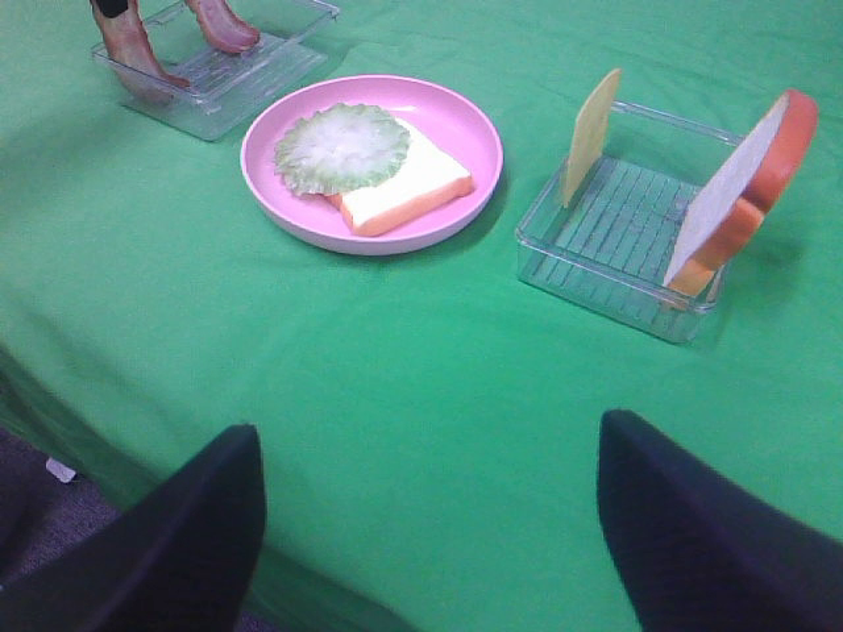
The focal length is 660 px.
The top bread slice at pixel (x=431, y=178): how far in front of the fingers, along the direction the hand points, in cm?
Approx. 40.7 cm.

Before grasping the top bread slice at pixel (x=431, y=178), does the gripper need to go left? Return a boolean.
false

